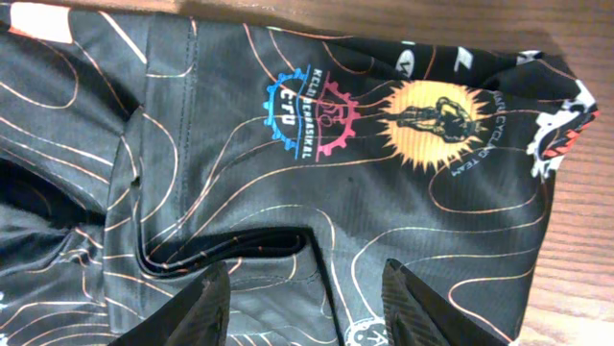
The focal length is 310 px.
How far from the camera would you say the yellow sun emblem is? Measure in cm. Roughly is fine. Leave out the unit.
=> 12
Sideways, where's the yellow sun emblem compared to the fingertips? Measure in cm. Roughly is fine. Leave out the unit. Count left as positive.
=> -5
What's the image-vertical offset of the yellow sun emblem from the gripper's line in the wrist camera? Measure in cm. Roughly is fine. Leave out the unit. Positive means down.
=> -4
